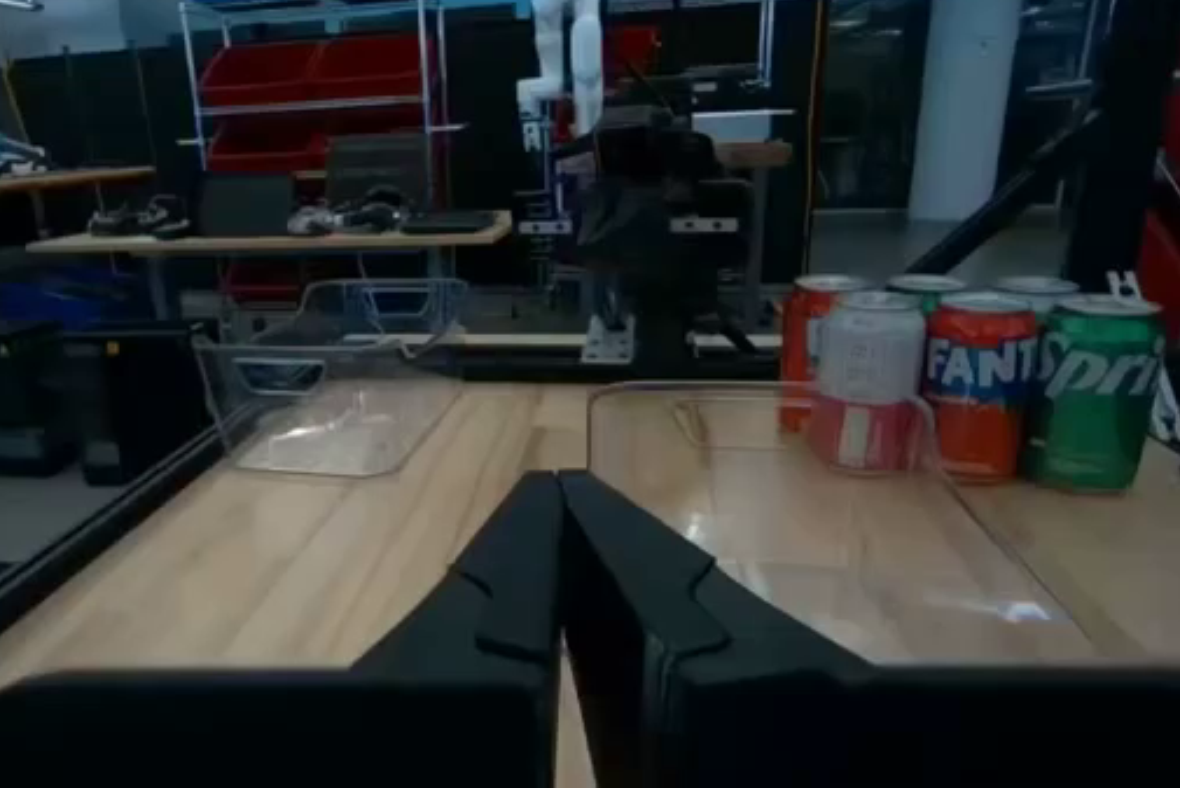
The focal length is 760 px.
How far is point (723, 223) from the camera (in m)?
0.538
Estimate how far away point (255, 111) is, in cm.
354.1
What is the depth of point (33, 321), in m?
2.720
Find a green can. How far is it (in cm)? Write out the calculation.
Pixel: (1106, 340)
Endpoints: (1072, 488), (1115, 297)
Span in pixels = √((1115 - 1072)² + (488 - 297)²) = 196 px
True span ≈ 12.6 cm
Distance from the camera = focal length · true span / span in pixels = 760 · 12.6 / 196 = 48.9 cm
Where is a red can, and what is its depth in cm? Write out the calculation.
Pixel: (980, 328)
Endpoints: (971, 480), (986, 294)
Span in pixels = √((986 - 971)² + (480 - 294)²) = 187 px
True span ≈ 12.6 cm
Distance from the camera = focal length · true span / span in pixels = 760 · 12.6 / 187 = 51.2 cm
